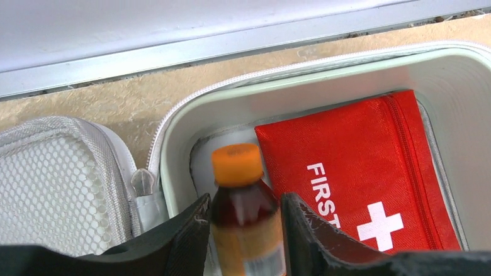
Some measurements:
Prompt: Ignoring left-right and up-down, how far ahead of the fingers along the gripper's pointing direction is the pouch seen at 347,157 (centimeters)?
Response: 5.4 cm.

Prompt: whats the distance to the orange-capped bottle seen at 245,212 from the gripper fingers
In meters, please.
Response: 0.010 m.

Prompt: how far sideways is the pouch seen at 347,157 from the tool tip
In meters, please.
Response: 0.070 m to the right.

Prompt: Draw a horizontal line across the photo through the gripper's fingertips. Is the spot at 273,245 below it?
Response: Yes.

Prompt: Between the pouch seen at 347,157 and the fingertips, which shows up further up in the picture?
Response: The pouch seen at 347,157.

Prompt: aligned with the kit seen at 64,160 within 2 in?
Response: No.

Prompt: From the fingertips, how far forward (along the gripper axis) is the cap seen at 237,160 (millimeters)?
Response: 18 mm.

